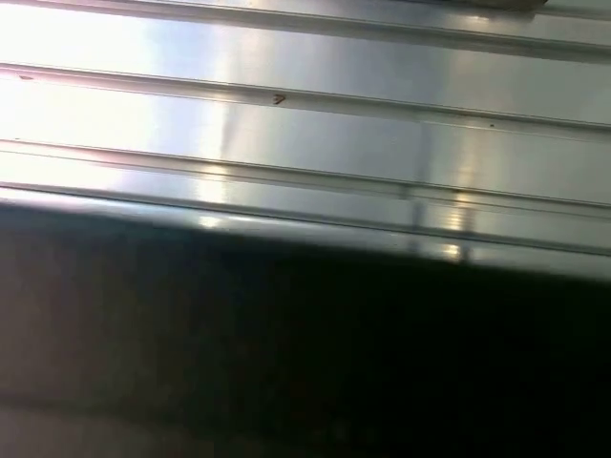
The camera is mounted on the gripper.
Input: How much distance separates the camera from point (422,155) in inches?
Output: 7.7
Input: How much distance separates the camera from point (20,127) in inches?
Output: 7.6
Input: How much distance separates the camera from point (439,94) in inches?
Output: 7.6
